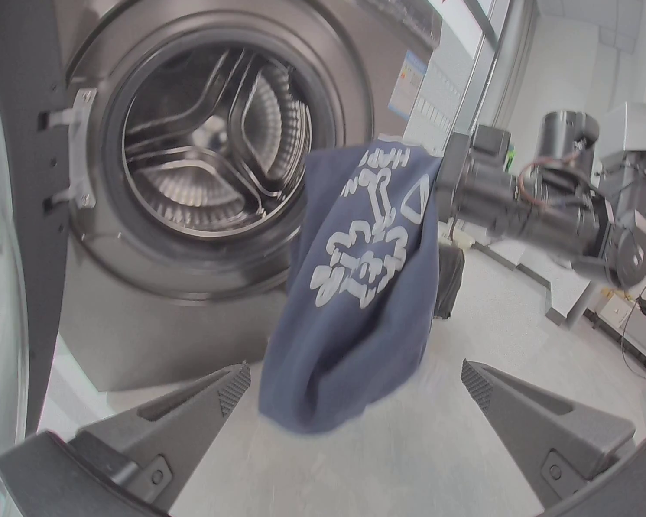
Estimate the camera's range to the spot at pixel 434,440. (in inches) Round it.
17 inches

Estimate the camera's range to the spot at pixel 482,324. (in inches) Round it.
36 inches

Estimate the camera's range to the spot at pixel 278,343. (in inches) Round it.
7 inches

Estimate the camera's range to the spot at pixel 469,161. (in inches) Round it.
6 inches

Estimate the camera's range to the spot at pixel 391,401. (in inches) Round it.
20 inches

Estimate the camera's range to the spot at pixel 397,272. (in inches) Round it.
6 inches

